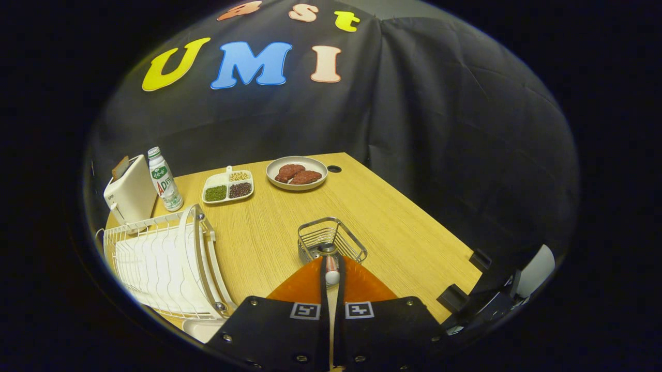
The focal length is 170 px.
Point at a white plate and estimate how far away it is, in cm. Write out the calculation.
Location: (313, 164)
Opposite edges: (266, 173), (327, 173)
Size in pixels = 327 − 266 = 61 px
Physical size ≈ 18.2 cm
Depth = focal length × physical size ÷ size in pixels = 170 × 18.2 ÷ 61 = 50.7 cm
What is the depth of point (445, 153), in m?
0.700
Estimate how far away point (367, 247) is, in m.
0.306
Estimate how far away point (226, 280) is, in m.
0.191
